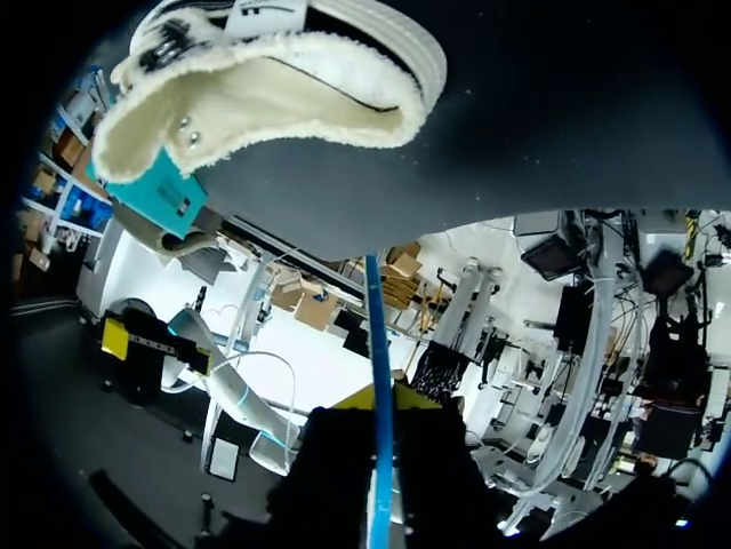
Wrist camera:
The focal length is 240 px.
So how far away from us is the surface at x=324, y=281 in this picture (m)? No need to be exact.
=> 1.4 metres
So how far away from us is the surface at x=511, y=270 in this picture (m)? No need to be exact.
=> 1.8 metres
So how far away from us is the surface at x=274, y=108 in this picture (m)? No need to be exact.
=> 0.1 metres
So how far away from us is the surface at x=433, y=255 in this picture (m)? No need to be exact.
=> 2.2 metres
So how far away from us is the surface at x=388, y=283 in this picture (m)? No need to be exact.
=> 2.9 metres
